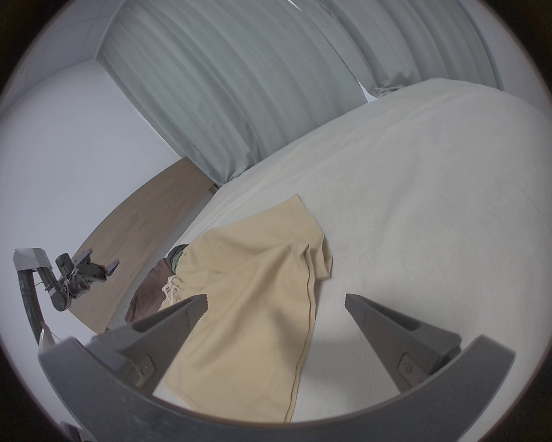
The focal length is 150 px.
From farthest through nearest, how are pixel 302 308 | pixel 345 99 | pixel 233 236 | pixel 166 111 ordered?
pixel 166 111 → pixel 345 99 → pixel 233 236 → pixel 302 308

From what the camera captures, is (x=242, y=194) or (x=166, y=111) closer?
(x=242, y=194)

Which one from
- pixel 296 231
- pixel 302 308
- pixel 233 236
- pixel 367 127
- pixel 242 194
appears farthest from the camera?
pixel 242 194

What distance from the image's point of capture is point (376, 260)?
0.420ft

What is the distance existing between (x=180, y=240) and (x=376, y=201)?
96.4cm

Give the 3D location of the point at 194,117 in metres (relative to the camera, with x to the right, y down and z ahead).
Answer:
(-0.668, -0.853, 0.981)

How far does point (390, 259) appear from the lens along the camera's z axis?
118 mm

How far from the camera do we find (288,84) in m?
0.735

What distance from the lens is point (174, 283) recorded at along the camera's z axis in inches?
14.19

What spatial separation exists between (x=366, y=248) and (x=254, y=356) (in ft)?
0.570

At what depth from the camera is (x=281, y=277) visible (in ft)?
0.500

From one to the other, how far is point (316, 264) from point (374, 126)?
0.474 metres

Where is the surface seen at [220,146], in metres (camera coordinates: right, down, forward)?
(-0.466, -0.634, 1.134)

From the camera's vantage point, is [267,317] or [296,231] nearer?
[267,317]

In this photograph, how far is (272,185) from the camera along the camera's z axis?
49.6 cm

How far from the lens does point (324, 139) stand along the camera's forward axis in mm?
554

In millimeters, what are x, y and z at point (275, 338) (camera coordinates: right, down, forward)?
(0, 125, 134)

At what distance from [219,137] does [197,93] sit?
405 millimetres

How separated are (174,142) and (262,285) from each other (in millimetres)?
1560

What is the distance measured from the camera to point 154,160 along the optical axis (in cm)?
103.5

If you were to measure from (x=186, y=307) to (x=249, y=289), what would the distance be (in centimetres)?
9.1

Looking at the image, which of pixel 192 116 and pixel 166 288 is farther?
pixel 192 116

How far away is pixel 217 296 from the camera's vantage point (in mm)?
193
